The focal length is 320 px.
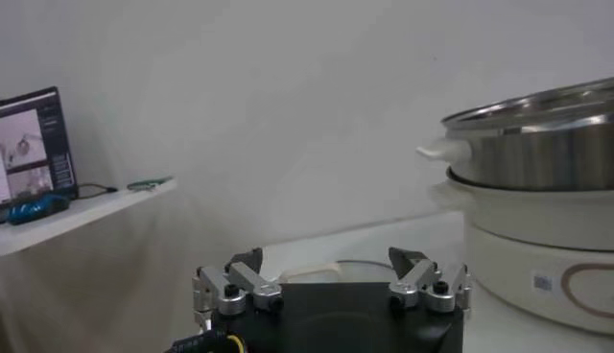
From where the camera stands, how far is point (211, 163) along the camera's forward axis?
2.453 feet

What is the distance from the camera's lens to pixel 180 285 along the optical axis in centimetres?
82.4

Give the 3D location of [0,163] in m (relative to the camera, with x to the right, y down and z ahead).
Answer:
(-0.710, -0.037, 0.717)

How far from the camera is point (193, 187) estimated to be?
767 mm

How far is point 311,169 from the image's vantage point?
715 millimetres

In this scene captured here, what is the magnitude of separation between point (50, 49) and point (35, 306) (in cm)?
72.0

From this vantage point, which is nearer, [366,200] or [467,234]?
[467,234]

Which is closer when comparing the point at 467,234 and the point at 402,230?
the point at 467,234

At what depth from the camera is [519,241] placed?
1.054ft

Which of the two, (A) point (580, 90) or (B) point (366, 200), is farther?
(B) point (366, 200)

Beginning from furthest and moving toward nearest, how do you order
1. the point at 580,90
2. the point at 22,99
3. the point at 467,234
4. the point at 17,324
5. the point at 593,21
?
the point at 17,324 > the point at 22,99 > the point at 593,21 > the point at 580,90 > the point at 467,234

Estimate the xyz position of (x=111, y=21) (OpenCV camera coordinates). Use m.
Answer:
(-0.457, -0.363, 0.718)

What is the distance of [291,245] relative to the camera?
0.71 m

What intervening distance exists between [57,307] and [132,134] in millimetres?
576

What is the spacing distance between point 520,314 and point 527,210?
129mm

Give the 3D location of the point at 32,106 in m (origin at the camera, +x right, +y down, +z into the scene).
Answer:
(-0.622, -0.162, 0.698)

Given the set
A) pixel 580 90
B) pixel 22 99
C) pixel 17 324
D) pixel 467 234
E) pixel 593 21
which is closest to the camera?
pixel 467 234

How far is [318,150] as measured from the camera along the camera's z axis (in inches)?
27.72

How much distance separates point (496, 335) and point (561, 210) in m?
0.15

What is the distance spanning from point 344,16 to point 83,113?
2.190ft

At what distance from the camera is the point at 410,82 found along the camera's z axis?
0.65m

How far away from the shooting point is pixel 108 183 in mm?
800

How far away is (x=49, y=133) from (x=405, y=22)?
2.634 ft
